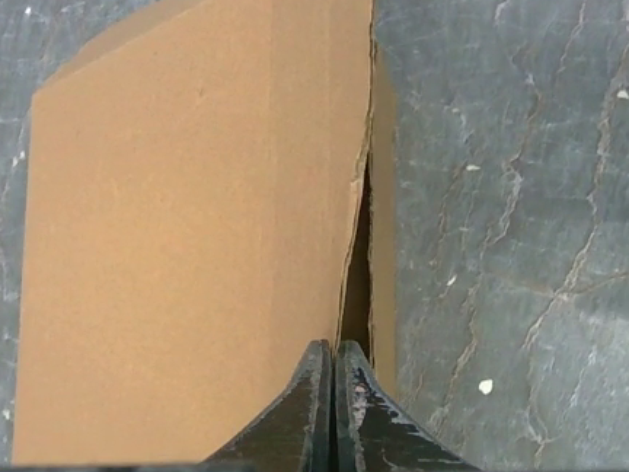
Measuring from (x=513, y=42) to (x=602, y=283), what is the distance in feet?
0.434

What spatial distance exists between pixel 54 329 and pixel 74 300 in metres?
0.020

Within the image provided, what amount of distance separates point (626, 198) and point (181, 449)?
0.228 metres

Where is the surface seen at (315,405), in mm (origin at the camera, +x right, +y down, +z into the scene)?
(0, 30, 98)

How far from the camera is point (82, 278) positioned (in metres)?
0.249

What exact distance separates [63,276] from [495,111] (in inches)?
8.88

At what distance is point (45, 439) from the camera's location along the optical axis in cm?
25.1

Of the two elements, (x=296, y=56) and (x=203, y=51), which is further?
(x=203, y=51)

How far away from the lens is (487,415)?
0.878ft

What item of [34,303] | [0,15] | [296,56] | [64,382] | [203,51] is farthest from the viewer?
[0,15]

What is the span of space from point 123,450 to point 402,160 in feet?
0.641

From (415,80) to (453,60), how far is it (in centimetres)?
2.2

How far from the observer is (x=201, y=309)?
0.201 meters

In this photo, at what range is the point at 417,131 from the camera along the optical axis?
307 mm

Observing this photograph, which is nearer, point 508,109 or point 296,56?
point 296,56

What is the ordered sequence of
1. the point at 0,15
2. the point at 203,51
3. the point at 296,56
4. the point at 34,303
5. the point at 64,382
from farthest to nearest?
the point at 0,15 > the point at 34,303 > the point at 64,382 > the point at 203,51 > the point at 296,56

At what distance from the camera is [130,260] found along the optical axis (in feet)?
0.755

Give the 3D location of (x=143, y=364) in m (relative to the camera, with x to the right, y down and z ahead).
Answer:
(-0.066, 0.050, 0.217)

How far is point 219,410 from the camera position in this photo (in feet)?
0.623

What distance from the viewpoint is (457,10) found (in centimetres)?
31.3

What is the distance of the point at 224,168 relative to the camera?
202 mm

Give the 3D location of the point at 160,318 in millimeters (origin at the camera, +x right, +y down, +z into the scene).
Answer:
(-58, 31, 215)

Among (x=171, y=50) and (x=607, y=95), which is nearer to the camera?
(x=171, y=50)
